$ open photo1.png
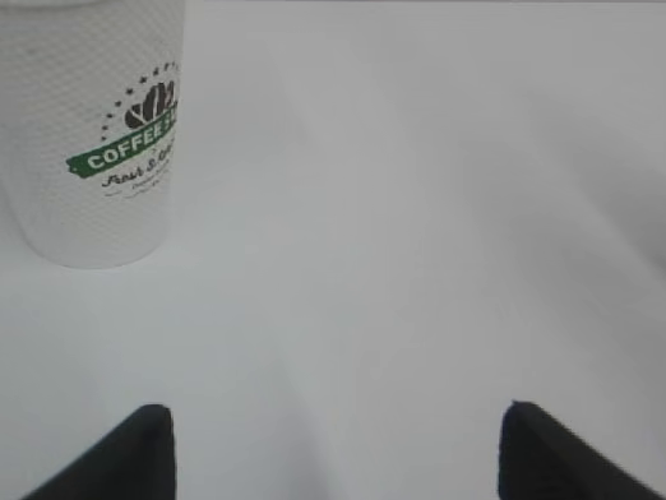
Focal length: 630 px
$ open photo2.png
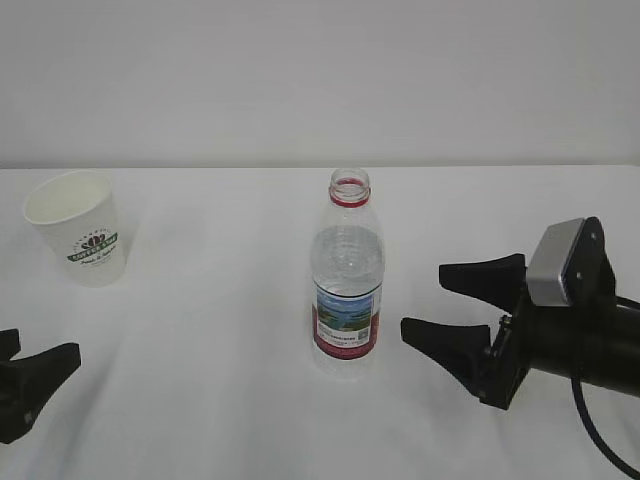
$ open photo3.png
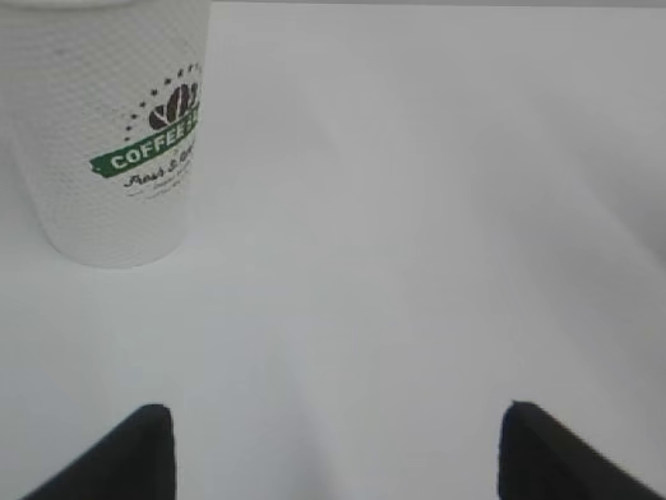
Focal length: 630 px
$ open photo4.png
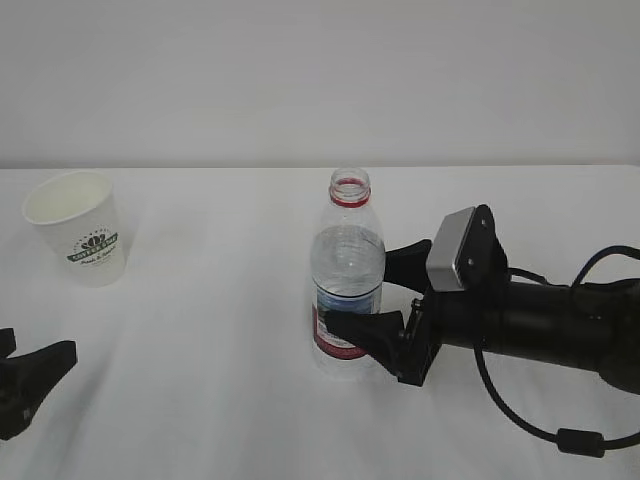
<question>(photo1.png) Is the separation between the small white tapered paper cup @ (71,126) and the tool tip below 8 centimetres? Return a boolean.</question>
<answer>false</answer>
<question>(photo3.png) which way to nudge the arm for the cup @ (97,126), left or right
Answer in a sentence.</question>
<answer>Compared with the jaws, the cup @ (97,126) is off to the left.</answer>
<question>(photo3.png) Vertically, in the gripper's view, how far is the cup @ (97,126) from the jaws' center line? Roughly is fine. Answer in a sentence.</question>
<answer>In end-effector coordinates, the vertical delta from the gripper's pointing axis to the cup @ (97,126) is 5 centimetres up.</answer>
